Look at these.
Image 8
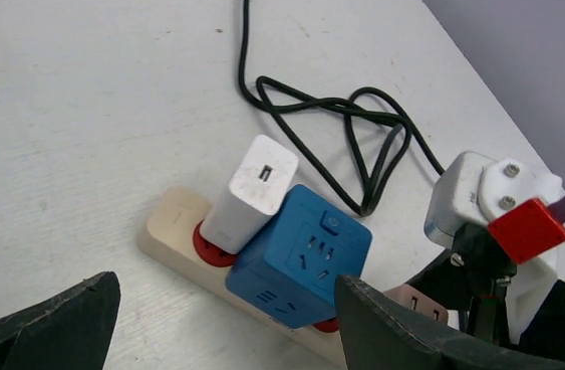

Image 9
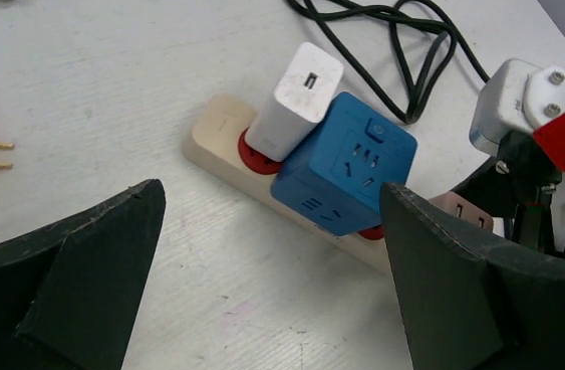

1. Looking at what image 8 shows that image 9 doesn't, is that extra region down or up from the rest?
up
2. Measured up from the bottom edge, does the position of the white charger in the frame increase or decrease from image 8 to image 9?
increase
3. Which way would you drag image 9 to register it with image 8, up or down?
down
